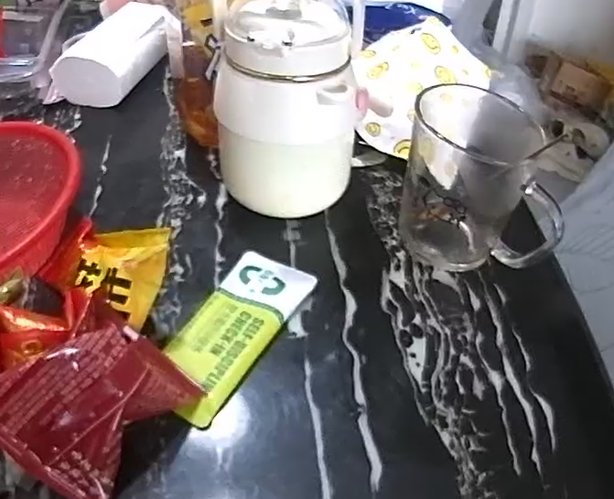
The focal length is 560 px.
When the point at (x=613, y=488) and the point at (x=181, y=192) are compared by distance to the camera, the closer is the point at (x=613, y=488).
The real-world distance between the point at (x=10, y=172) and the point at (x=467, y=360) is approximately 37.9 cm.
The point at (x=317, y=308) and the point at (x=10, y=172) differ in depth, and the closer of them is the point at (x=317, y=308).
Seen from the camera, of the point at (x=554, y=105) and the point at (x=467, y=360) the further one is the point at (x=554, y=105).
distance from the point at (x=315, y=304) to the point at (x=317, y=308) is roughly 0.3 cm
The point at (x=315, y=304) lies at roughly 36.7 cm from the camera.
